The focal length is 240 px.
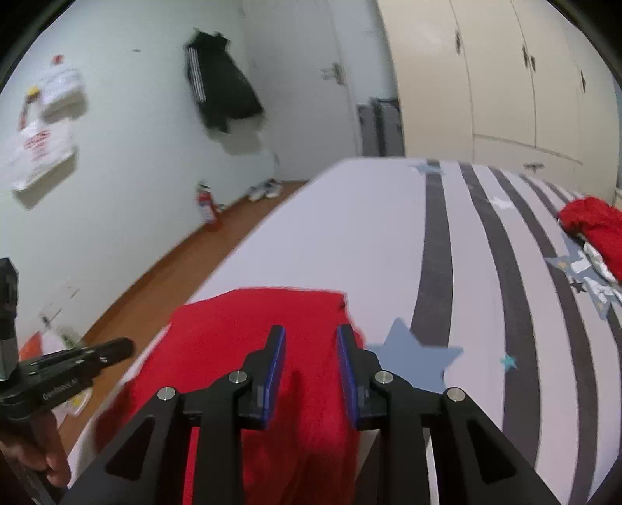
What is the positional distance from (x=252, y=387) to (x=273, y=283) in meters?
0.236

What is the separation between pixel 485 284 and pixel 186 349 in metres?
0.322

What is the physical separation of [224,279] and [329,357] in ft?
0.748

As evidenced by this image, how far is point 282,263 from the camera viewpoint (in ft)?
1.113

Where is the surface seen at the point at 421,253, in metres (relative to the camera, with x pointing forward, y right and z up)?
(0.299, 0.147, 0.020)

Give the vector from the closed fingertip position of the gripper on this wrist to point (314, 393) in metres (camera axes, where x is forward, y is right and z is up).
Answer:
(0.020, 0.001, -0.049)

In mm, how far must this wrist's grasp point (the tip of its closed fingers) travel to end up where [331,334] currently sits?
56

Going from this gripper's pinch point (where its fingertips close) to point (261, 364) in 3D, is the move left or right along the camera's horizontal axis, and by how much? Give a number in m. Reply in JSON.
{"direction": "left", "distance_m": 0.021}

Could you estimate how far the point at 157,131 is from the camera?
1.128 metres

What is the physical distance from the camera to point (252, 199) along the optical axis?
1978mm

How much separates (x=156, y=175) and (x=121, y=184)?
0.267 metres

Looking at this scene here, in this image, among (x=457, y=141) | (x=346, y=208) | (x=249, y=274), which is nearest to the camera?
(x=249, y=274)

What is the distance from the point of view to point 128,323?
1.001 metres

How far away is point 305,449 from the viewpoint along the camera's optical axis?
120 mm

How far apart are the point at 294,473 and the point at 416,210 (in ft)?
1.366

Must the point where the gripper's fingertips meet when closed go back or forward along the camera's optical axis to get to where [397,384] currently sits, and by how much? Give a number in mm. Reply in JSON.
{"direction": "back", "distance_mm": 56}

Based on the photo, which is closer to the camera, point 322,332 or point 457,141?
point 322,332

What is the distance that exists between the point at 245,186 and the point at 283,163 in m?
0.465

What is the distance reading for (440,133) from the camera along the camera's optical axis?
997 millimetres

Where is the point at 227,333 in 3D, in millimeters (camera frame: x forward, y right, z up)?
(191, -72, -55)

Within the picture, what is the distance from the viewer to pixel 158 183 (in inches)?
49.06

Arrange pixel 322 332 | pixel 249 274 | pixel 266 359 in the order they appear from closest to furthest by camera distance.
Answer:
pixel 266 359 < pixel 322 332 < pixel 249 274

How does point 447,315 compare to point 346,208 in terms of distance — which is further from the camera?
point 346,208

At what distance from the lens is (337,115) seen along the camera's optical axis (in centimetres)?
164.7

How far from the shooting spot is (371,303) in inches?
9.87

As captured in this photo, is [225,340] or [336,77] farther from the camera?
[336,77]

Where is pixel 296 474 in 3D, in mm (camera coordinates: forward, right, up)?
(106, -9, -126)
